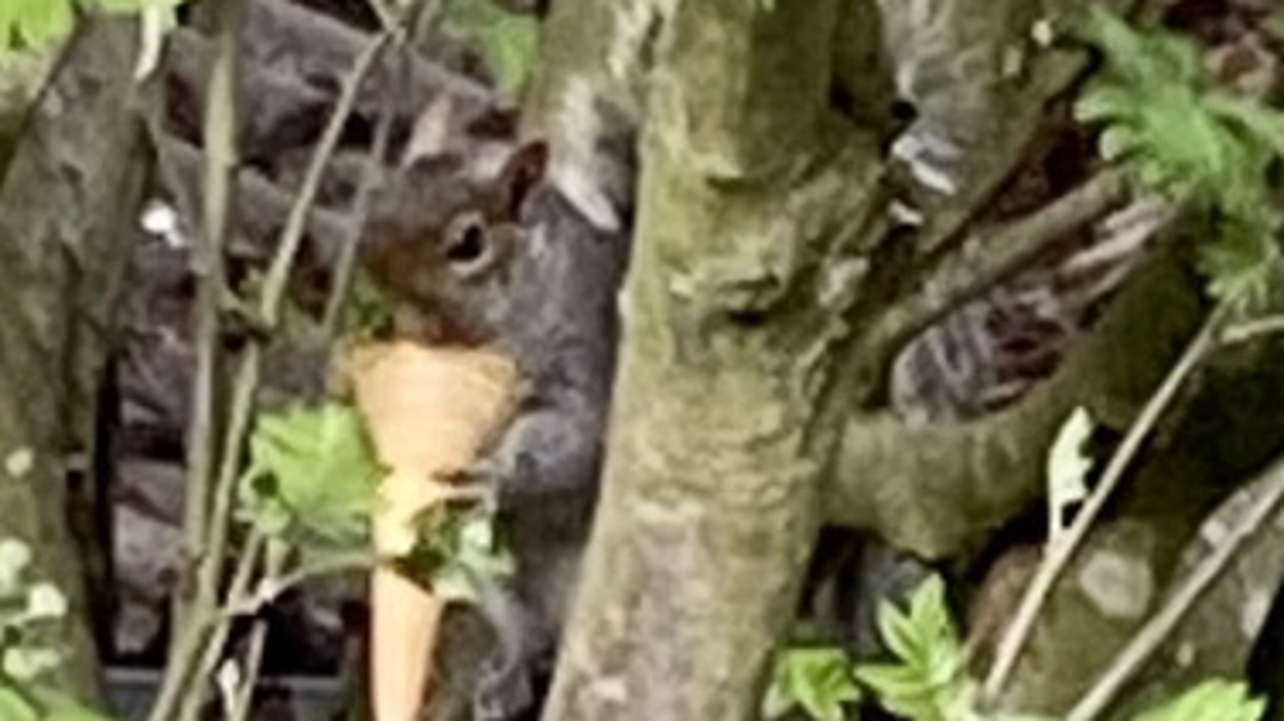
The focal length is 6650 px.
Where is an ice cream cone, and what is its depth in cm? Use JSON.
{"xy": [418, 480], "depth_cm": 241.6}
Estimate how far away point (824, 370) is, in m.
2.026
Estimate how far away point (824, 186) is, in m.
1.973
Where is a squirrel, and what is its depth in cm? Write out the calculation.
Pixel: (548, 326)
Edge pixels: (445, 100), (541, 695)
Apparent span = √((541 − 445)² + (695 − 100)²) = 603 px
Real span ≈ 22.3 cm
Depth = focal length × real span ÷ apparent span = 6650 × 22.3 ÷ 603 = 245.9 cm
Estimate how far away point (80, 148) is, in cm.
254.9
